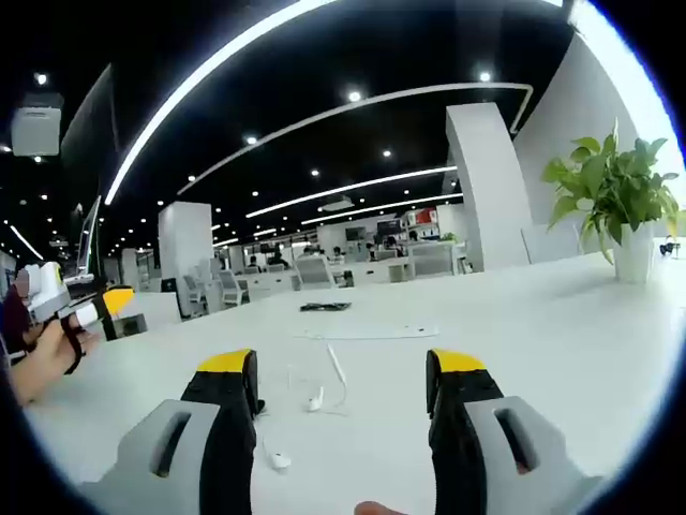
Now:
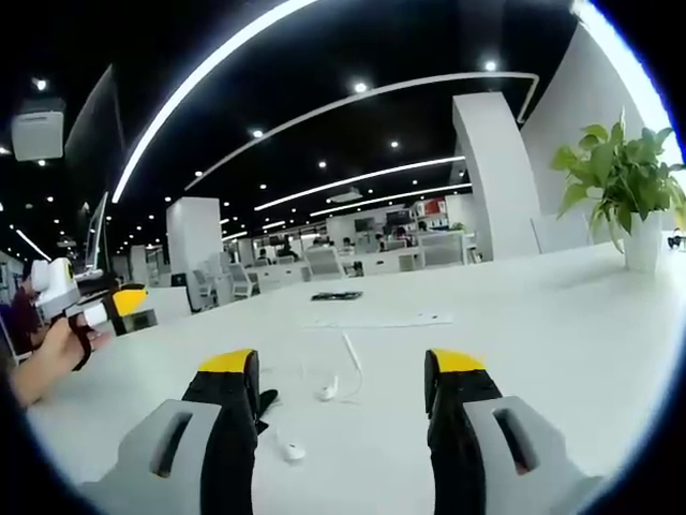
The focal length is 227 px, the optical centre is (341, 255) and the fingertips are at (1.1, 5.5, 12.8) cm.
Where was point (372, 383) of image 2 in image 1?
[360, 394]
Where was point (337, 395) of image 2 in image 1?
[322, 406]
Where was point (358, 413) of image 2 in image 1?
[347, 422]
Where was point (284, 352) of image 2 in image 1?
[274, 361]
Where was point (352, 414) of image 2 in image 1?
[340, 423]
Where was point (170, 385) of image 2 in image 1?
[162, 391]
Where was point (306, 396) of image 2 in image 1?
[292, 407]
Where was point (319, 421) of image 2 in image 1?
[307, 430]
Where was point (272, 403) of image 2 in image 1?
[260, 414]
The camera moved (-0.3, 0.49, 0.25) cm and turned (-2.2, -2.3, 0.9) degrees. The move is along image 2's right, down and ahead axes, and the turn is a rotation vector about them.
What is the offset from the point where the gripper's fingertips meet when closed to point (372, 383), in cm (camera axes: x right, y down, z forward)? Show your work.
Match in image 1: (360, 394)
Lens distortion: too large to triangulate
Depth ≈ 20.8 cm
Right of the camera ≈ 3.2 cm
Down from the camera ≈ 13.3 cm
Offset = (right, down, depth) − fingertips = (3.2, 13.3, 20.8) − (1.1, 5.5, 12.8) = (2.1, 7.8, 8.0) cm
Would closing now pinch that exact spot? no
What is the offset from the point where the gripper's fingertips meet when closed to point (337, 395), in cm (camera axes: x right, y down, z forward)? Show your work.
Match in image 1: (322, 406)
Lens distortion: too large to triangulate
Depth ≈ 19.4 cm
Right of the camera ≈ -0.4 cm
Down from the camera ≈ 13.8 cm
Offset = (right, down, depth) − fingertips = (-0.4, 13.8, 19.4) − (1.1, 5.5, 12.8) = (-1.5, 8.3, 6.6) cm
Would closing now pinch that exact spot? no
